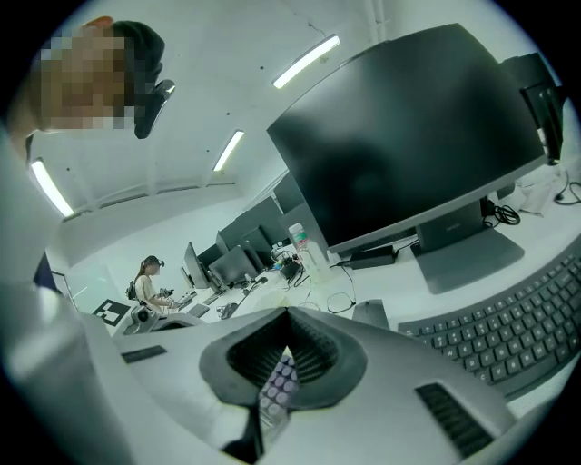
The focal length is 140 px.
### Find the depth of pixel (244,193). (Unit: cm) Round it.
448cm

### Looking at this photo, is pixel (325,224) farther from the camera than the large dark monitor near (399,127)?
yes

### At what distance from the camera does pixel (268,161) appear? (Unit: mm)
3535mm

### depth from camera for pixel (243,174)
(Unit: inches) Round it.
163in

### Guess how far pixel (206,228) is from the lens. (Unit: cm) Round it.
329cm

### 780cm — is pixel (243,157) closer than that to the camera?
yes

